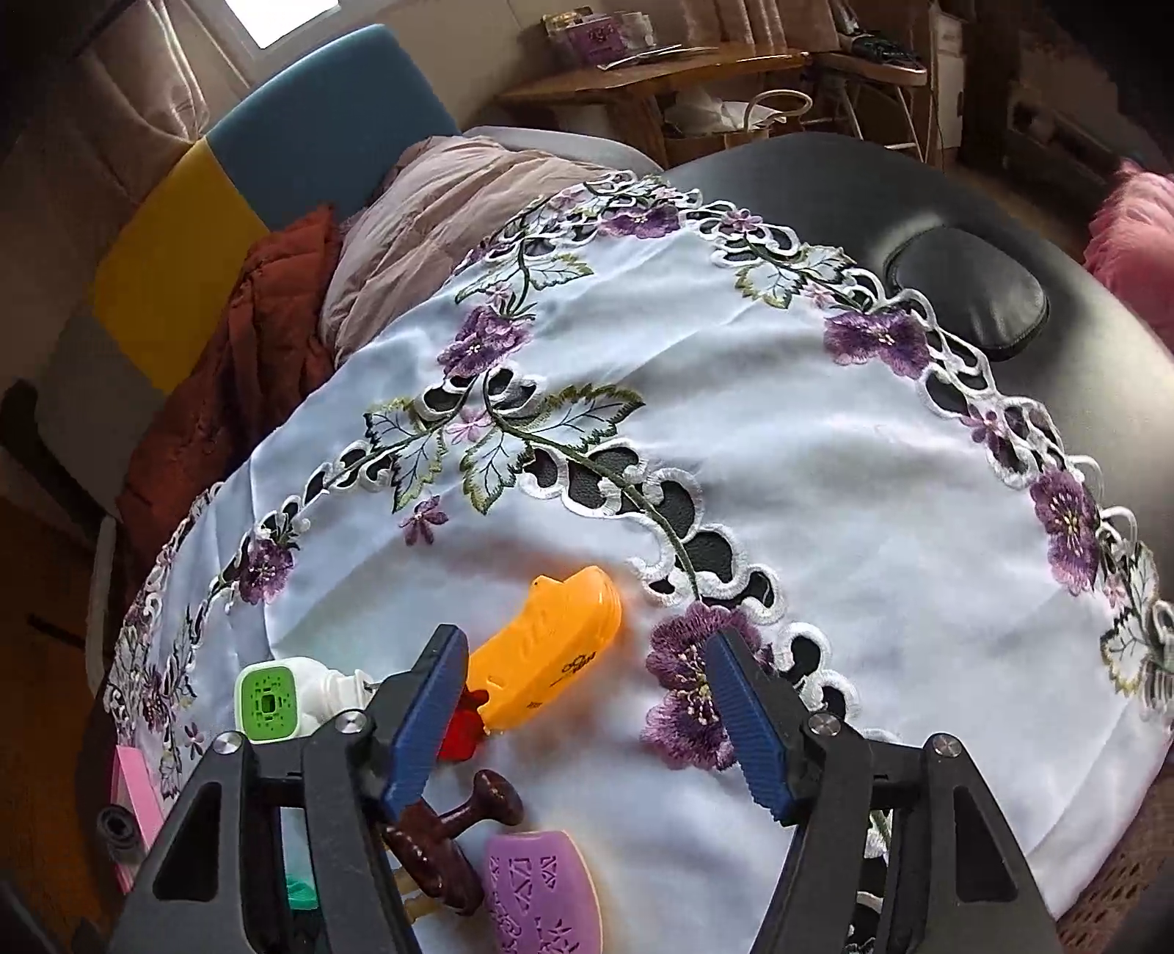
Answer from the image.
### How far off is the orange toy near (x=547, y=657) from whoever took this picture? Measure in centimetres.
About 14.9 centimetres.

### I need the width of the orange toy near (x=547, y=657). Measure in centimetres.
About 3.3 centimetres.

